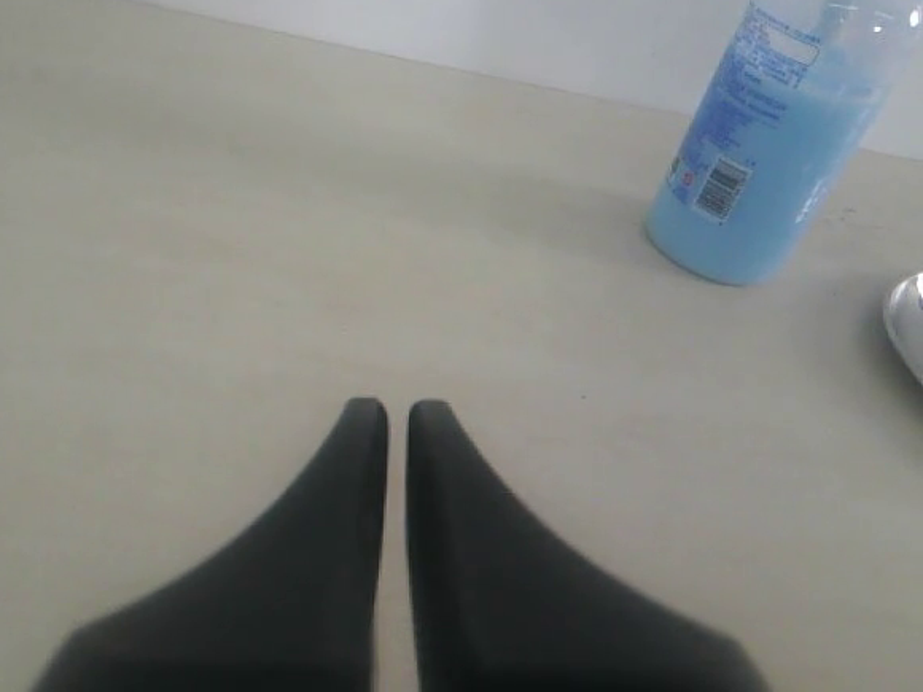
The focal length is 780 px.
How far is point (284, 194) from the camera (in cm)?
47.2
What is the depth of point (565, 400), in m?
0.377
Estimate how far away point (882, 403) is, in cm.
42.5
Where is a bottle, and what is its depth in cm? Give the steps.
Pixel: (829, 32)
Opposite edges: (724, 56), (864, 131)
Span in pixels = sqrt((864 - 724)^2 + (131 - 56)^2) = 159 px
True span: about 8.4 cm
Distance from the camera = focal length * true span / span in pixels = 780 * 8.4 / 159 = 41.2 cm
